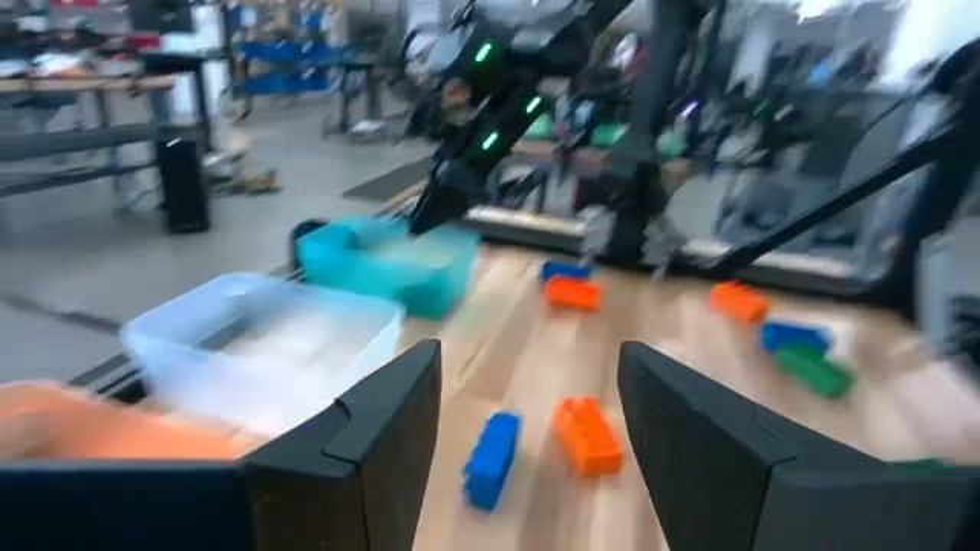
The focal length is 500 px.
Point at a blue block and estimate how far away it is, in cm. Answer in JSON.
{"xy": [487, 466], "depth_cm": 32.4}
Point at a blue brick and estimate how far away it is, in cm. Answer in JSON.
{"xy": [556, 268], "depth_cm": 67.6}
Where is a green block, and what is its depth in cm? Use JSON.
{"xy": [829, 380], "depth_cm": 46.8}
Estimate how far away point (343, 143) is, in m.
5.366
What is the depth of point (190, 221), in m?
2.986
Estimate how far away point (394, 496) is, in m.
0.068
